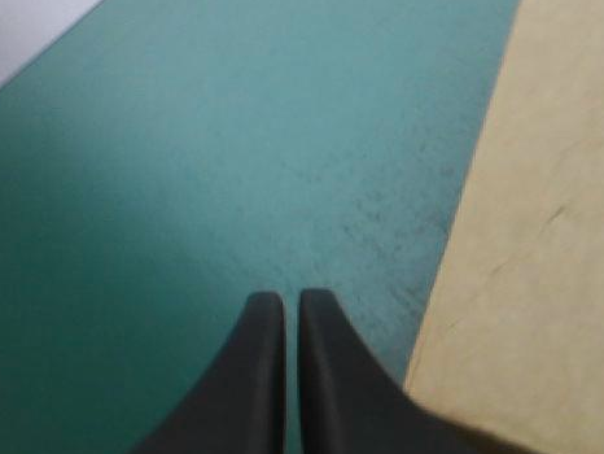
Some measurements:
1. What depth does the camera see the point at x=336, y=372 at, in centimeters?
About 8.9 cm
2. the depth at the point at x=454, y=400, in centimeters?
About 9.6 cm
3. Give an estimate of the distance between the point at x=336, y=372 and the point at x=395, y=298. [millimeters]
About 168 mm
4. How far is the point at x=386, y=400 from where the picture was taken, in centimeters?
About 8.3 cm
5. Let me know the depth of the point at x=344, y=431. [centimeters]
About 7.5 cm
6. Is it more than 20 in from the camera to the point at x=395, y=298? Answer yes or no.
No
